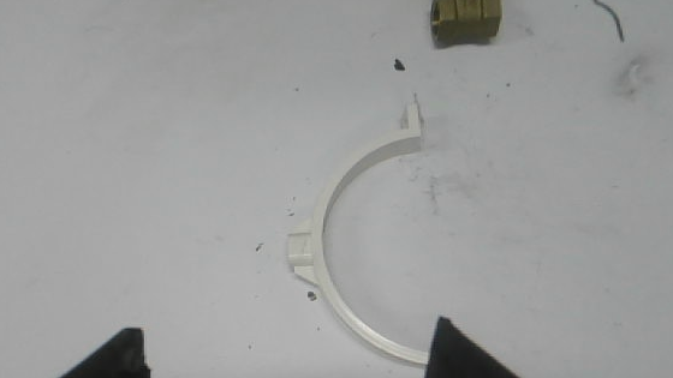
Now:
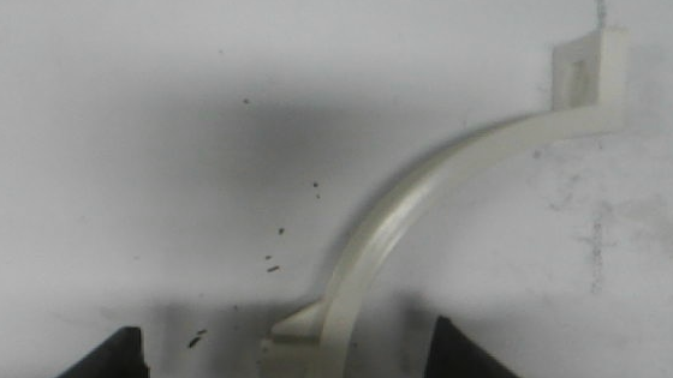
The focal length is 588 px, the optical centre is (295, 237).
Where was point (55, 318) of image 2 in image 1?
[193, 241]
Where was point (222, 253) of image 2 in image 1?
[267, 209]
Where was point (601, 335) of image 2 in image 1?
[441, 232]
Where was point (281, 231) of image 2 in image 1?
[292, 198]
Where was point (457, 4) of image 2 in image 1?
[359, 107]
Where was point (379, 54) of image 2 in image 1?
[329, 127]
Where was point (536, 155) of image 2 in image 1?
[400, 160]
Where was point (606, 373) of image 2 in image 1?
[446, 249]
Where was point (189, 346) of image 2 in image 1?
[253, 249]
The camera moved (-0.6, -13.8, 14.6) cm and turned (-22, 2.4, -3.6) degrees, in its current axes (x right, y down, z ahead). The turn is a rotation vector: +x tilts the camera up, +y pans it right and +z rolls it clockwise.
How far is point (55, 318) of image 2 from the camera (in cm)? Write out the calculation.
Match in image 1: (193, 241)
Lens distortion: small
Without the rotation = (193, 241) rotated by (22, -2.4, 3.6) degrees = (166, -5)
Disparity in y = -5 − 318 = -323 px
Pixels from centre = -5 − 237 = -242 px
Depth = (focal length × move down − pixels from centre × move ahead) ÷ disparity = (588 × (-13.8) − (-242) × 14.6) ÷ (-323) = (-8114.4 − (-3533.2)) ÷ (-323) = -4581.2 ÷ (-323) = 14.2 cm
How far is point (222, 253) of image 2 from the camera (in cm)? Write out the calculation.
Match in image 1: (267, 209)
Lens distortion: small
Without the rotation = (267, 209) rotated by (22, -2.4, 3.6) degrees = (248, -37)
Disparity in y = -37 − 253 = -290 px
Pixels from centre = -37 − 237 = -274 px
Depth = (focal length × move down − pixels from centre × move ahead) ÷ disparity = (588 × (-13.8) − (-274) × 14.6) ÷ (-290) = (-8114.4 − (-4000.4)) ÷ (-290) = -4114 ÷ (-290) = 14.2 cm
